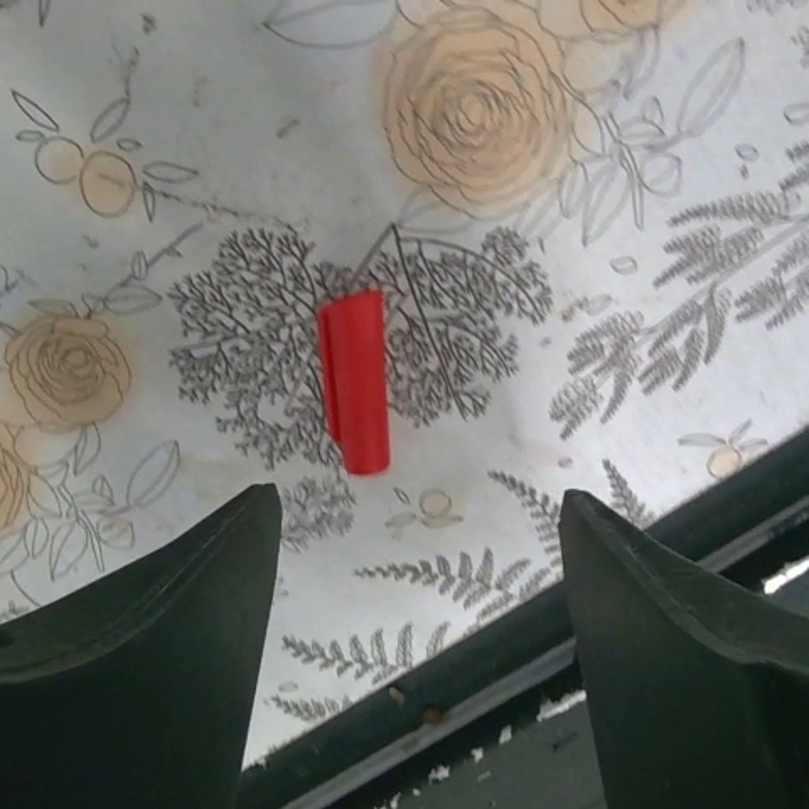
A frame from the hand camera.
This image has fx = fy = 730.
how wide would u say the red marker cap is 14 millimetres
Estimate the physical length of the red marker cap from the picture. 41 millimetres
